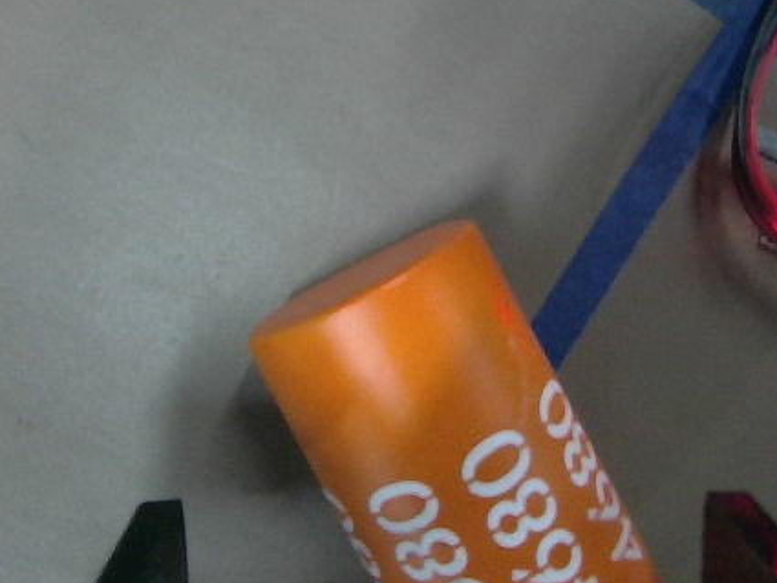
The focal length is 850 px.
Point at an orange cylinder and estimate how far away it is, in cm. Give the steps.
Pixel: (408, 373)
Opposite edges: (349, 540), (576, 421)
Apparent span = √((576 − 349)² + (540 − 421)²) = 256 px
True span ≈ 4.3 cm
Distance from the camera = focal length × true span ÷ apparent span = 850 × 4.3 ÷ 256 = 14.3 cm
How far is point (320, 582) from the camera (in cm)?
18.0
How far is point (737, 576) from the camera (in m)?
0.131
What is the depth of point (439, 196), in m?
0.174
